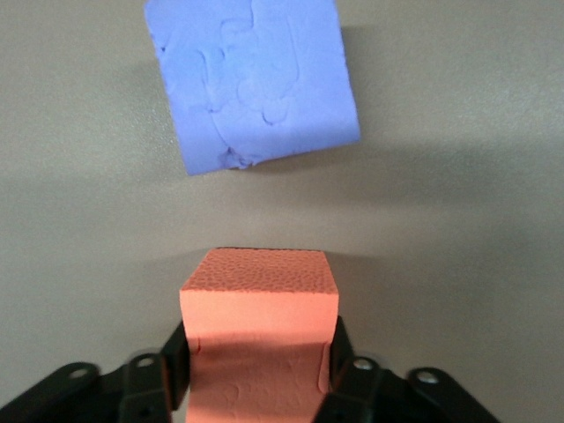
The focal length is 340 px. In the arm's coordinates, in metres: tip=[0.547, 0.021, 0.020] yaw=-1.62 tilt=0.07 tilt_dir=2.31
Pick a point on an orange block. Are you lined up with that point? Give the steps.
Orange block: pixel (260, 322)
Where the gripper would land: (263, 344)
Offset right in the image: about 0.003 m
Offset up in the image: about 0.026 m
Image right, in the arm's axes = (cos(yaw), sin(yaw)) = (cos(-1.62), sin(-1.62)) = (-0.049, -0.999)
Image up, in the arm's axes = (-sin(yaw), cos(yaw)) = (0.999, -0.049)
Move = offset right * image right + offset up * image up = 0.003 * (-0.049, -0.999) + 0.026 * (0.999, -0.049) = (0.026, -0.004) m
Goal = tip + move = (0.547, 0.021) + (0.026, -0.004) = (0.573, 0.017) m
Length of the move = sqrt(0.026^2 + (-0.004)^2) = 0.026 m
Lined up (within 0.02 m)? 0.026 >= 0.02, so no
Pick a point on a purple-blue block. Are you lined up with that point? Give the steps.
Purple-blue block: pixel (256, 79)
Where the gripper would land: (263, 344)
Offset right in the image: about 0.005 m (measured in the arm's xy plane; from this camera angle, the point appears left of the landing spot)
Offset up in the image: about 0.112 m
Image right, in the arm's axes = (cos(yaw), sin(yaw)) = (cos(-1.62), sin(-1.62)) = (-0.049, -0.999)
Image up, in the arm's axes = (-sin(yaw), cos(yaw)) = (0.999, -0.049)
Move = offset right * image right + offset up * image up = 0.005 * (-0.049, -0.999) + 0.112 * (0.999, -0.049) = (0.112, -0.010) m
Goal = tip + move = (0.547, 0.021) + (0.112, -0.010) = (0.659, 0.011) m
Length of the move = sqrt(0.112^2 + (-0.010)^2) = 0.112 m
Lined up (within 0.02 m)? 0.112 >= 0.02, so no
